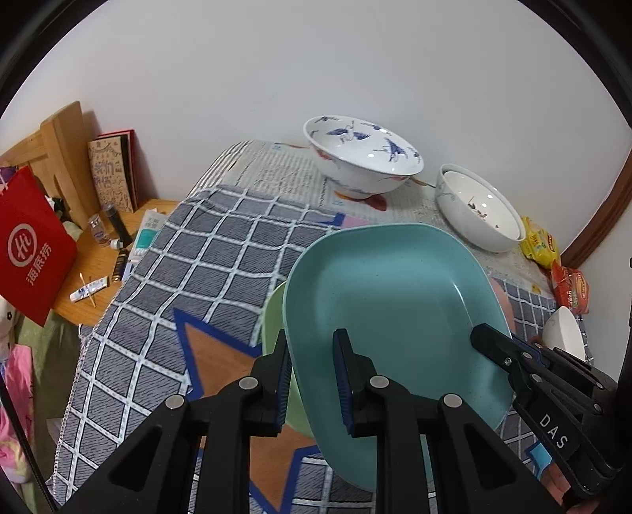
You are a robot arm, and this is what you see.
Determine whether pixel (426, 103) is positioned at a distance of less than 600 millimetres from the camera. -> yes
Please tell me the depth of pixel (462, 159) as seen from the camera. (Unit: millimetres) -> Depth: 373 millimetres.
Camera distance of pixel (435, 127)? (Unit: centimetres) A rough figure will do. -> Approximately 34 centimetres.
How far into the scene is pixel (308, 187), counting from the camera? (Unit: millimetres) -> Looks like 338 millimetres.
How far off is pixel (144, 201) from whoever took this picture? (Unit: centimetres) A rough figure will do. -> Roughly 51 centimetres.
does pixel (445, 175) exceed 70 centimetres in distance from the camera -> no
